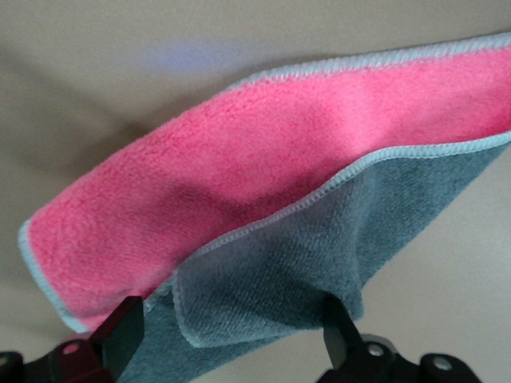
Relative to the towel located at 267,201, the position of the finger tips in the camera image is lower.
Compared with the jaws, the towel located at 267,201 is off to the right.
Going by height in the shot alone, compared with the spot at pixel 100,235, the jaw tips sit lower.
